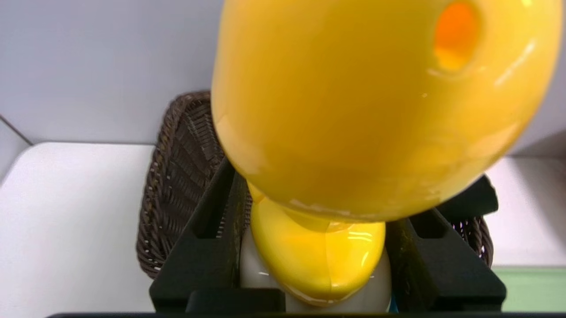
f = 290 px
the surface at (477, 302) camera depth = 7.1 cm
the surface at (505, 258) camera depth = 33.3 cm
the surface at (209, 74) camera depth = 29.8 cm
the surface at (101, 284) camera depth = 29.5 cm
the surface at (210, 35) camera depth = 26.0 cm
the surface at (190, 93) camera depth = 30.3 cm
